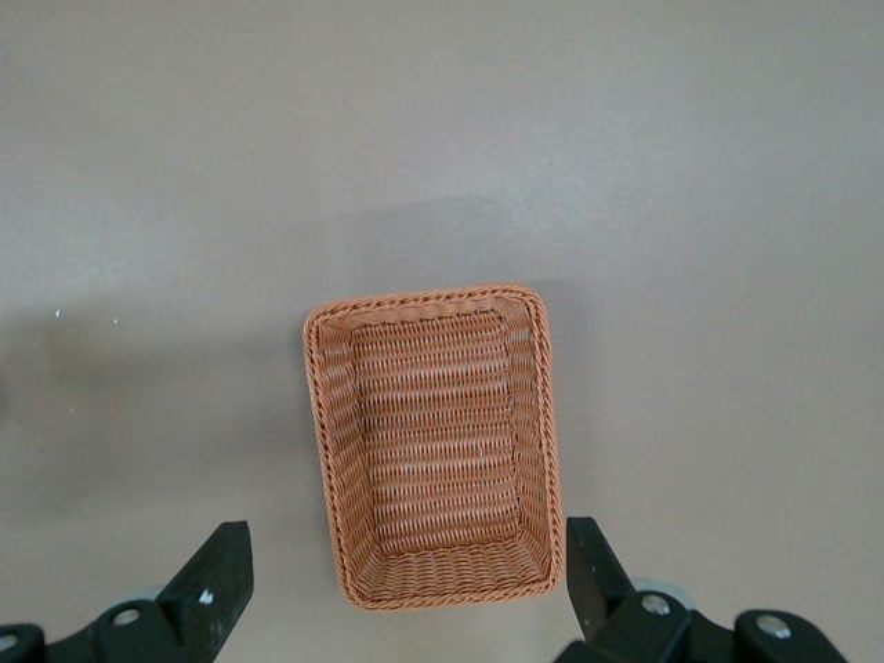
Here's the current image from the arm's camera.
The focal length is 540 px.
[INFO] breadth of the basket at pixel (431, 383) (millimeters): 239
